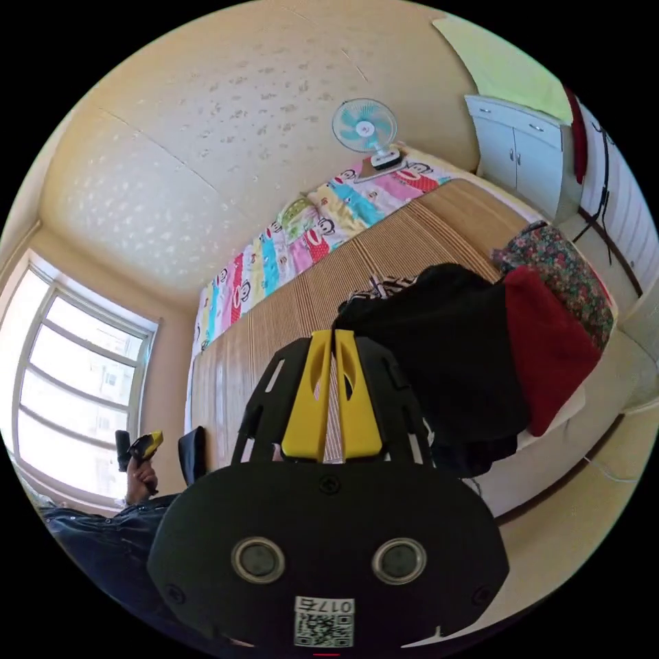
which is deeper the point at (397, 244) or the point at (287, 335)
The point at (287, 335).
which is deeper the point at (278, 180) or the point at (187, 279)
The point at (187, 279).
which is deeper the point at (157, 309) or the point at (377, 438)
The point at (157, 309).
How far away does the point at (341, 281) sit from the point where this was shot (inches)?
Approx. 28.8 in.
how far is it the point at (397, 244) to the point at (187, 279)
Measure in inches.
Approx. 73.6 in.
